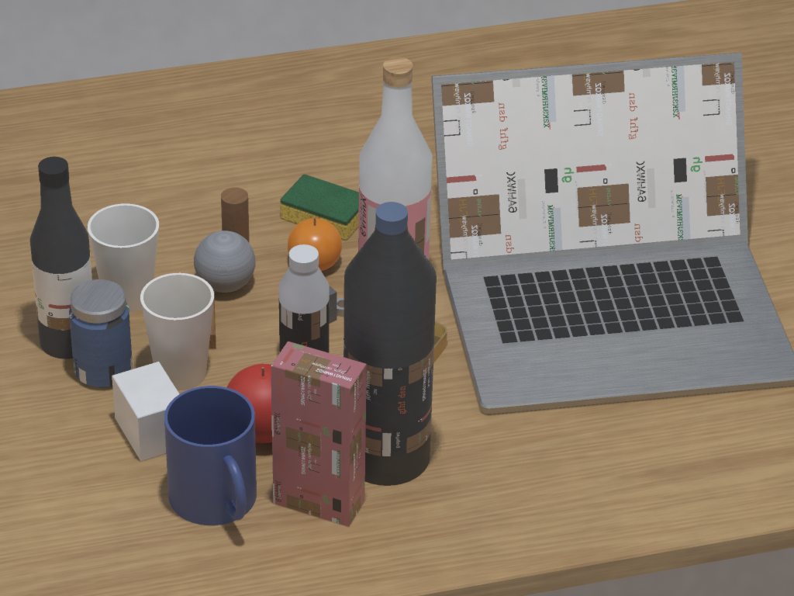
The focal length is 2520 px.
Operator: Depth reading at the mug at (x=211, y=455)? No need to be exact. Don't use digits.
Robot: Eight feet
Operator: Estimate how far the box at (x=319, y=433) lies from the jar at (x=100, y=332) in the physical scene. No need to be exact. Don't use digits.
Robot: One foot
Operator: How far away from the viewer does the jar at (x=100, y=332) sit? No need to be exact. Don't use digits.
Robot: Eight feet
